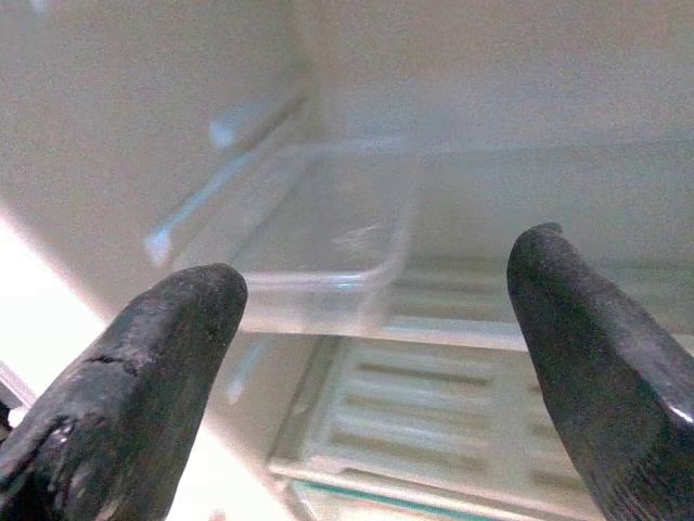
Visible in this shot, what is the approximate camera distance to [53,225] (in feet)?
0.597

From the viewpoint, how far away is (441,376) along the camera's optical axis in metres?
0.366

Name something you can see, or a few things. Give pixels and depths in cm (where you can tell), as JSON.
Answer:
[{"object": "container", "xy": [325, 233]}, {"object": "ribbed shelves", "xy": [434, 407], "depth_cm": 34.7}]

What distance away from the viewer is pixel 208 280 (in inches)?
3.39

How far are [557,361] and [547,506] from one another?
260mm

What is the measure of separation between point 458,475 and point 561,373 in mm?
266

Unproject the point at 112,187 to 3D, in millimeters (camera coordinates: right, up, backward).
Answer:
(-111, 34, -209)

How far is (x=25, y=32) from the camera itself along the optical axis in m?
0.167

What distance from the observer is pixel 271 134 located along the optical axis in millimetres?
336

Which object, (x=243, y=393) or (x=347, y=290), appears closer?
(x=347, y=290)

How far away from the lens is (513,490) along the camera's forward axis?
0.955ft

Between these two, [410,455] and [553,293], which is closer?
[553,293]

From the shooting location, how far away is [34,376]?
0.179m

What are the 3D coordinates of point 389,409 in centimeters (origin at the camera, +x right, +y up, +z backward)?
(3.5, -12.2, -35.4)

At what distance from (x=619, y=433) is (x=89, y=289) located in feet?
0.680

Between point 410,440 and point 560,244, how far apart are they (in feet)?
0.927

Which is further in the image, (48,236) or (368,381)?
(368,381)

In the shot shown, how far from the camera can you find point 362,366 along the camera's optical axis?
38.9 cm
